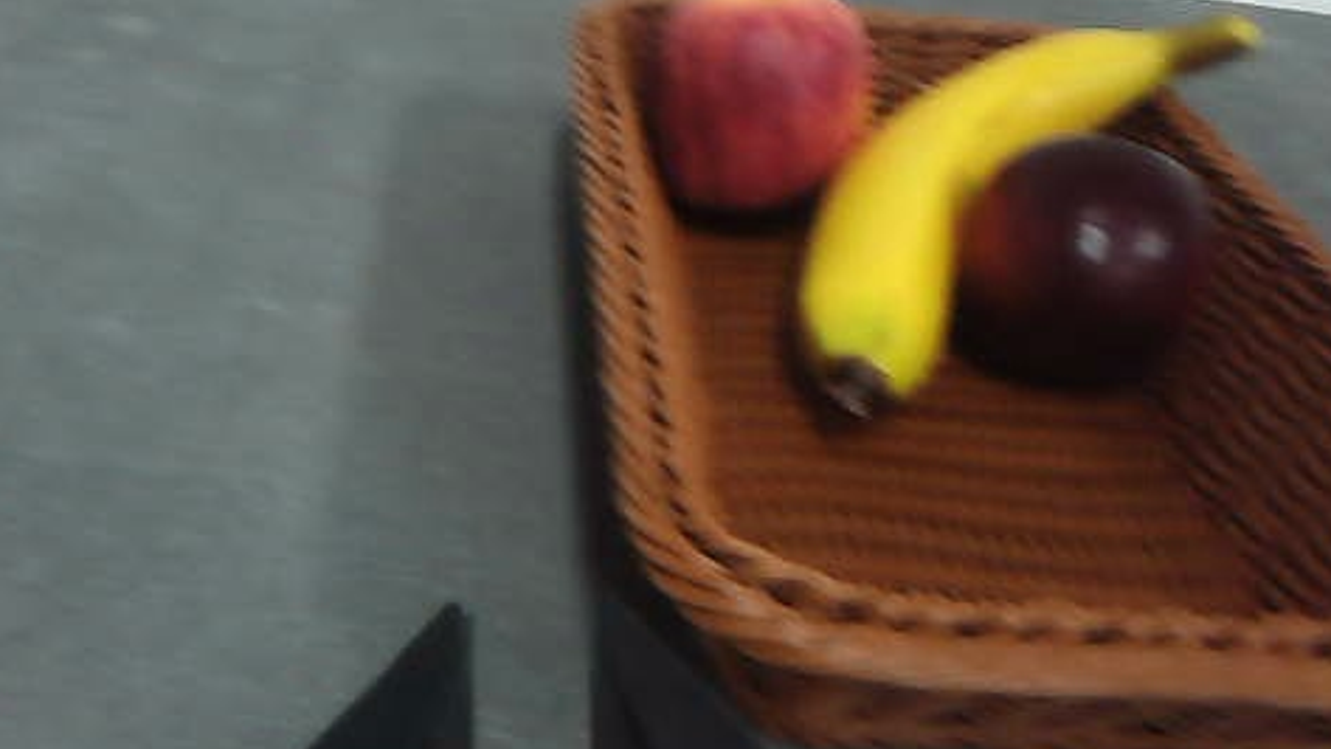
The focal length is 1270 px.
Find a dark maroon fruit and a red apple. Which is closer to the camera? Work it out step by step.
Dark maroon fruit: at (1079, 254), depth: about 32.9 cm
Red apple: at (761, 85), depth: about 37.5 cm
Depths: 32.9 < 37.5
Answer: dark maroon fruit
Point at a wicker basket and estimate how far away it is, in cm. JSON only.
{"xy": [966, 626], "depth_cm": 20.6}
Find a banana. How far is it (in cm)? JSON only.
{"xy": [935, 175], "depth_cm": 36.7}
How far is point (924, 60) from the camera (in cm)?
44.4
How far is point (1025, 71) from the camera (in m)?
0.403
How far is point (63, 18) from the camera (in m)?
0.516
